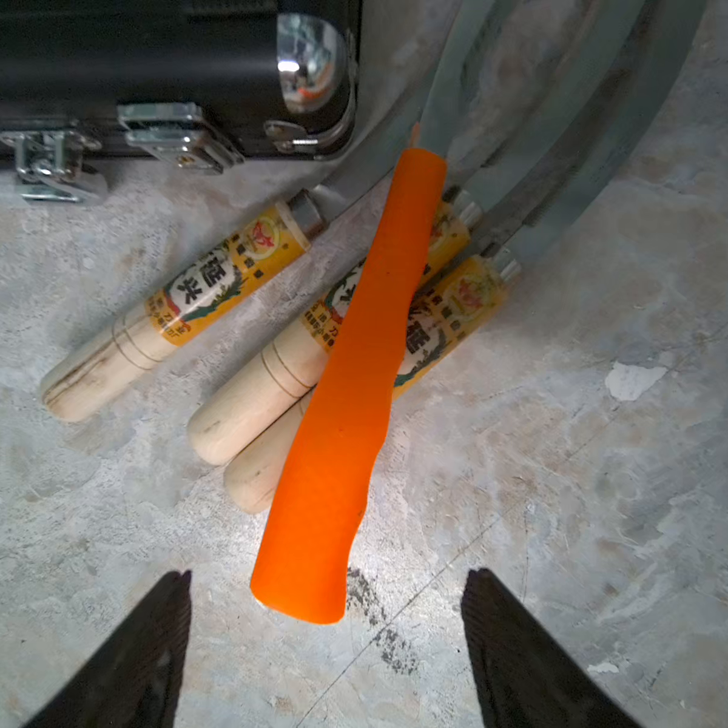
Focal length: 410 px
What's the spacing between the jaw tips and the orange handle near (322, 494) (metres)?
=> 0.038 metres
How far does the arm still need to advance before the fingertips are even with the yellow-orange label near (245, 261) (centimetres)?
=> 8.9 centimetres
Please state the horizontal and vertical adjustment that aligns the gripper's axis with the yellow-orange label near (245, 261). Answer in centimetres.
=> left 2.9 centimetres; up 5.0 centimetres
